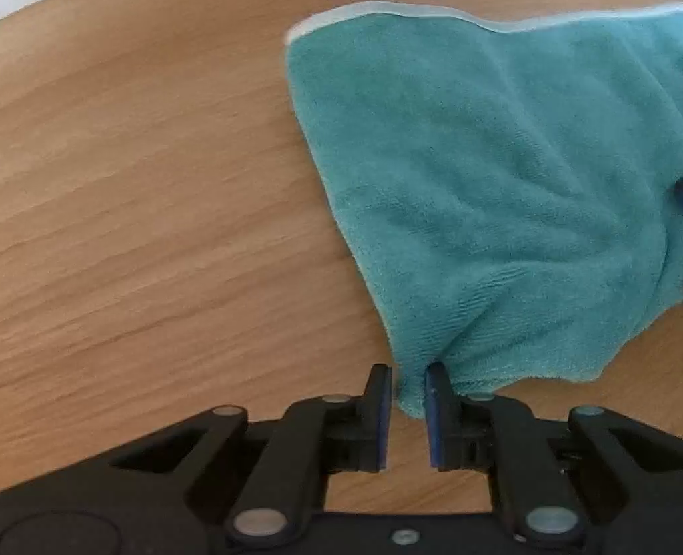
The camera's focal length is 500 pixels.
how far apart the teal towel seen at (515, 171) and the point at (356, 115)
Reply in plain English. 0.071m or so.
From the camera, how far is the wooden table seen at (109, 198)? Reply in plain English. The depth is 0.203m.
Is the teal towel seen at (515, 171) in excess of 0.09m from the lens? Yes.
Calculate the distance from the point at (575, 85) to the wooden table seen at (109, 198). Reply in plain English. They're about 0.229m apart.
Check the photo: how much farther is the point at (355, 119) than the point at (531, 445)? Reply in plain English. Just about 0.121m.
